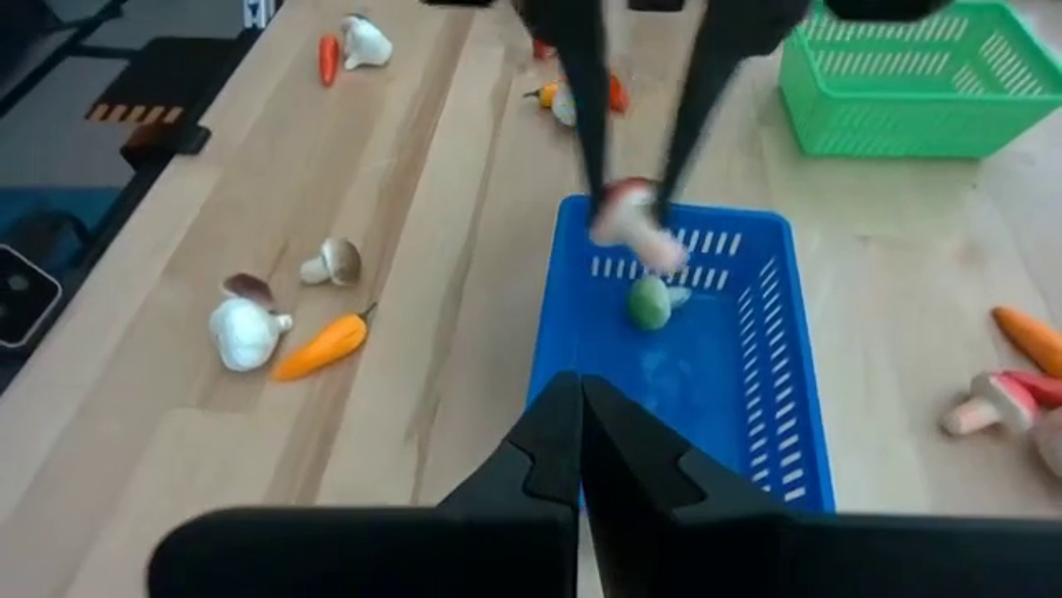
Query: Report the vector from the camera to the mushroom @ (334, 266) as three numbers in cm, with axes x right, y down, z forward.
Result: (-11.1, -2.0, 30.0)
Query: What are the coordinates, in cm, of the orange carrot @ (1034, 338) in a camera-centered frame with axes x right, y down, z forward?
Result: (26.1, 1.8, 27.9)
